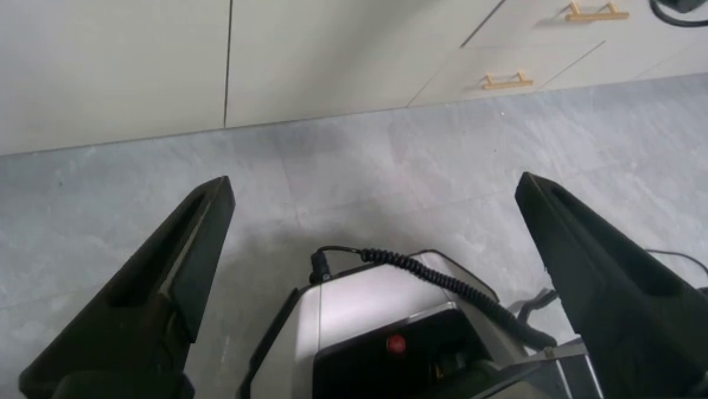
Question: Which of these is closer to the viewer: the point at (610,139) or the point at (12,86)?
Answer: The point at (12,86), by the look of it.

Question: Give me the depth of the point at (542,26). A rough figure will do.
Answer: 681 mm or so.

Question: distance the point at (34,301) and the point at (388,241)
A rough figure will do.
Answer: About 665 mm apart.

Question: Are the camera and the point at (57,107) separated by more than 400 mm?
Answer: Yes.

